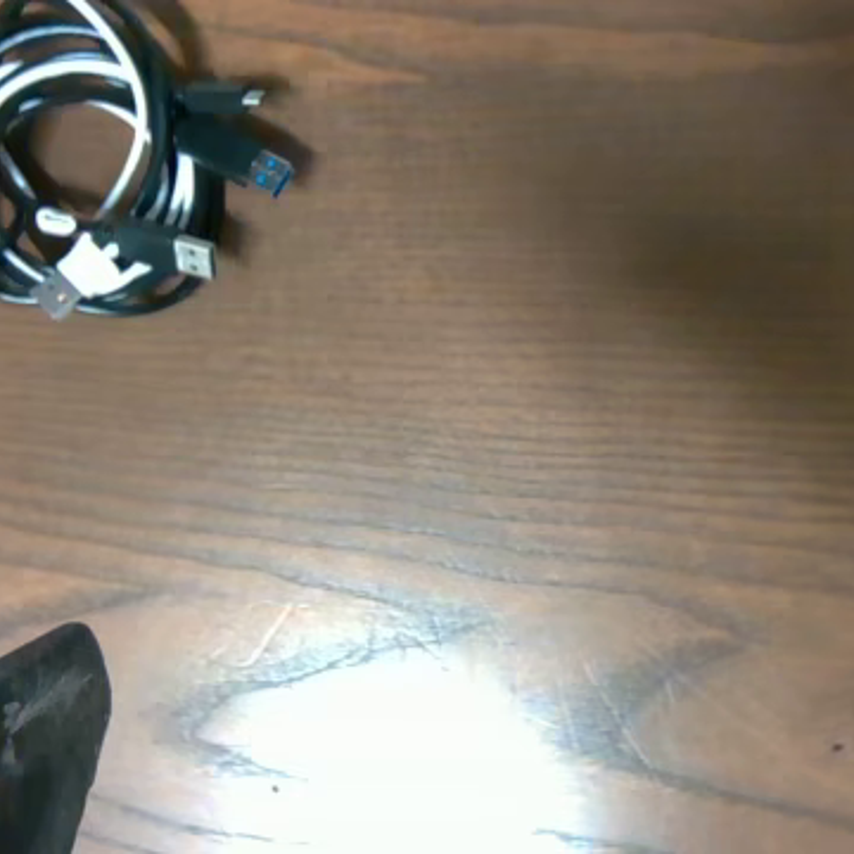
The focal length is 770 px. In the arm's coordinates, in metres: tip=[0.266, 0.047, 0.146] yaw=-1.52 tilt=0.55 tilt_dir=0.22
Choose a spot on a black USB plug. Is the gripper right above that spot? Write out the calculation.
Black USB plug: at (212, 141)
Going straight down, the gripper lands at: (524, 586)
Offset right in the image ≈ -0.099 m
Offset up in the image ≈ 0.143 m
Image right, in the arm's axes = (cos(yaw), sin(yaw)) = (cos(-1.52), sin(-1.52)) = (0.051, -0.999)
Image up, in the arm's axes = (-sin(yaw), cos(yaw)) = (0.999, 0.051)
Move = offset right × image right + offset up × image up = -0.099 × (0.051, -0.999) + 0.143 × (0.999, 0.051) = (0.138, 0.106) m
New position = tip + move = (0.266, 0.047) + (0.138, 0.106) = (0.404, 0.153) m
Length of the move = √(0.138² + 0.106²) = 0.174 m
Lined up (within 0.02 m)? 0.174 ≥ 0.02, so no
